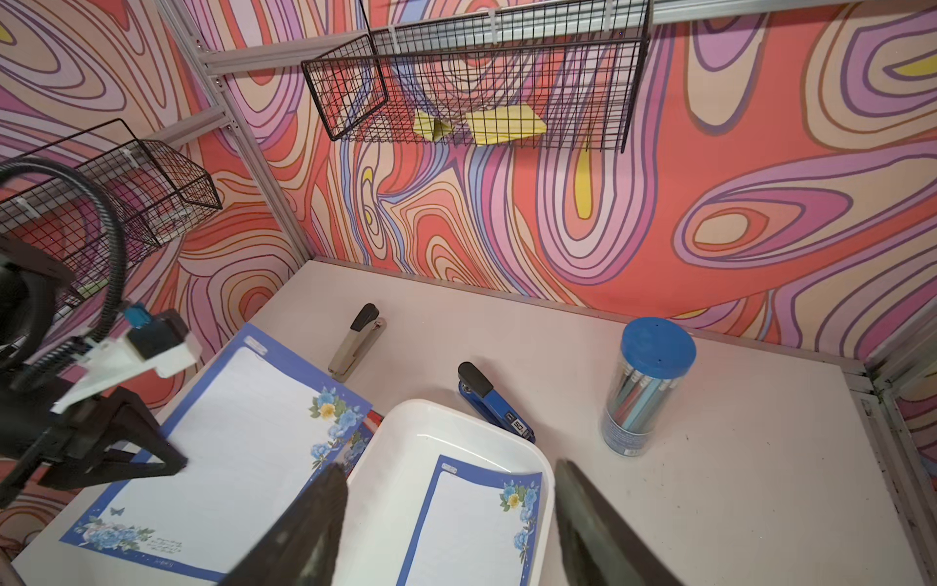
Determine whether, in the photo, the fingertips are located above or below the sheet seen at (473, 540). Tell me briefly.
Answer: The fingertips appear above the sheet seen at (473, 540) in the photo.
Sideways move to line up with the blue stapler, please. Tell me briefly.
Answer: 3.4 cm right, more or less.
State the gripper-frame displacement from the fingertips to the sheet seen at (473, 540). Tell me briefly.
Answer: 2.5 cm right, 37.0 cm down and 18.5 cm forward, gripper frame.
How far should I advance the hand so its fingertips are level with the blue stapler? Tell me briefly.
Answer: Roughly 33.9 cm ahead of the tips.
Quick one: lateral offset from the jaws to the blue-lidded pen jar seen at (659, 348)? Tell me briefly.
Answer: Should be 21.4 cm right.
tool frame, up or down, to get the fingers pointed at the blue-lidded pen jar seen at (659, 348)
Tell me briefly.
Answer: It's down in the gripper's frame.
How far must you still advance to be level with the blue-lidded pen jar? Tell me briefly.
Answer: I'd say 22.2 cm.
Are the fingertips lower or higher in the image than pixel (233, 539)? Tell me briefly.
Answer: In the image, the fingertips appear higher than pixel (233, 539).
